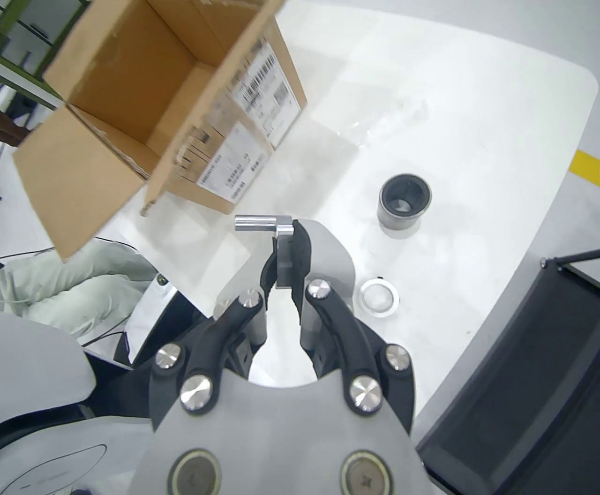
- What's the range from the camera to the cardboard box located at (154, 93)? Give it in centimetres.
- 43.9 centimetres
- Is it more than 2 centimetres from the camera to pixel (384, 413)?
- Yep
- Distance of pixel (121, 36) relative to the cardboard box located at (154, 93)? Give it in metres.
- 0.106 metres
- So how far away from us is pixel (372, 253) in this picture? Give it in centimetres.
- 30.1 centimetres
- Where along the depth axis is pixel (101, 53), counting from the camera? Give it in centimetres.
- 34.0 centimetres
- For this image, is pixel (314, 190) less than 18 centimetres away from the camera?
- Nope
